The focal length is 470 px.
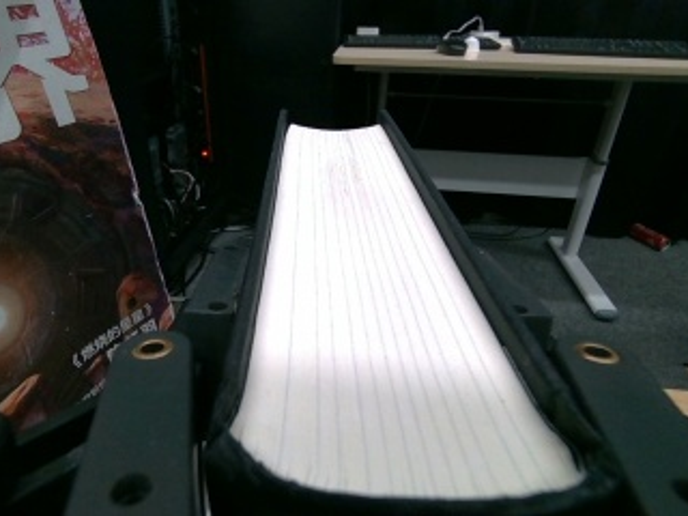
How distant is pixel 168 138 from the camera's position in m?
1.639

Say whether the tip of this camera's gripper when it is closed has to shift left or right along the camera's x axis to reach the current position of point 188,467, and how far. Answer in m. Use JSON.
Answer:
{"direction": "left", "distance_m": 0.018}

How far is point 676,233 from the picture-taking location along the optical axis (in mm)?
1980

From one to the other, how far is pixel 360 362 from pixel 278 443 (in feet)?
0.063

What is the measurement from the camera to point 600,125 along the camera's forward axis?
1.578 meters

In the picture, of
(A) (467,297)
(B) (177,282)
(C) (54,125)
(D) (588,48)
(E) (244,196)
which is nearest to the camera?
(A) (467,297)

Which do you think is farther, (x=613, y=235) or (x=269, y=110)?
(x=613, y=235)

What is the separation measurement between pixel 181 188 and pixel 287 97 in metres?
0.501

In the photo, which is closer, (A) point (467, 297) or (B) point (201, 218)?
(A) point (467, 297)

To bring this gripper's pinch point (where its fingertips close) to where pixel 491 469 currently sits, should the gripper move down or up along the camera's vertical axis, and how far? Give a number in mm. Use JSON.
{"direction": "down", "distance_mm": 19}

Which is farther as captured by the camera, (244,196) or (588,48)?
(244,196)

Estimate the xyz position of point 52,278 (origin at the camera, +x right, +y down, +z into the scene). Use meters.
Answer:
(-0.102, 0.007, 0.155)

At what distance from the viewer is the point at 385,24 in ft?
5.010

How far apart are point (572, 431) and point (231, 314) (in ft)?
0.175

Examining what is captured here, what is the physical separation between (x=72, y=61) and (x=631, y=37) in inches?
74.92

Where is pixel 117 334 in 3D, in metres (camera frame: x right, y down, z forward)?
(-0.093, 0.031, 0.184)

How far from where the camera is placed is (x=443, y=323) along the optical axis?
0.084m

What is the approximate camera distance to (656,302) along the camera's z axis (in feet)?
5.363

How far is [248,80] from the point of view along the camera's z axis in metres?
1.638

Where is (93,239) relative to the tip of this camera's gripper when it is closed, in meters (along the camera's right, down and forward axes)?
(-0.094, -0.015, 0.056)

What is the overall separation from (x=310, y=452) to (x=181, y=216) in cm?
167.1

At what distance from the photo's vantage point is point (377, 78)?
5.113 feet

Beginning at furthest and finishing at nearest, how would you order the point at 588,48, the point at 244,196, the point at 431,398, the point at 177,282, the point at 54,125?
the point at 244,196
the point at 177,282
the point at 588,48
the point at 54,125
the point at 431,398

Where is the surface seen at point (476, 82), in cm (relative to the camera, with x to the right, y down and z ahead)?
(43.9, -58.8, 159.9)

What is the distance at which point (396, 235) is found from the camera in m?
0.116

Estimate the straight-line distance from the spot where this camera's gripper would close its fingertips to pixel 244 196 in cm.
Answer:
186.4
